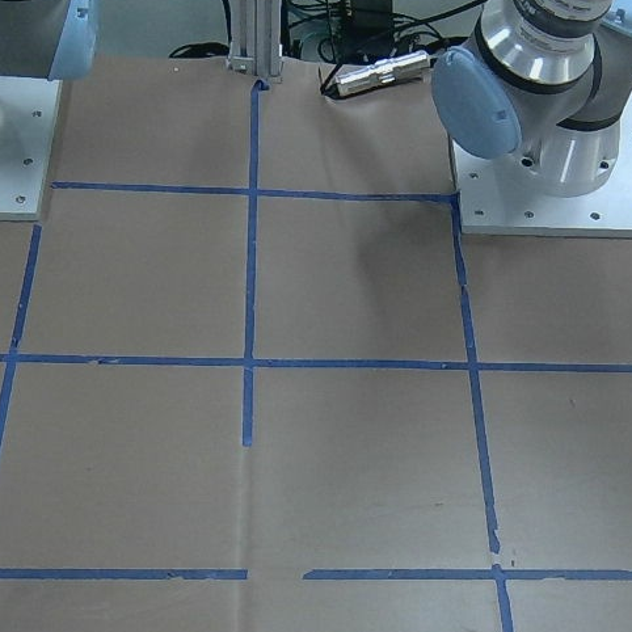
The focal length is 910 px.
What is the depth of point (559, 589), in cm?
86.3
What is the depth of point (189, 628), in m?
0.827
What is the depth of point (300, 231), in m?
1.068
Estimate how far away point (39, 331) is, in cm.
98.1
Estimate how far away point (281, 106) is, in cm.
116.4
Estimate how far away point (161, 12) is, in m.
2.290
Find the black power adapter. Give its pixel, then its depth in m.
(370, 4), 2.284 m
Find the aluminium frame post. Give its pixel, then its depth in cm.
(256, 49), 116.0 cm
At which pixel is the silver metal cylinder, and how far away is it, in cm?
(399, 67), 118.3 cm
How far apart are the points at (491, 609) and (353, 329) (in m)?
0.340
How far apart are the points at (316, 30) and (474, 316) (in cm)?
153.0
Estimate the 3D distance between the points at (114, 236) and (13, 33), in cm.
23.0
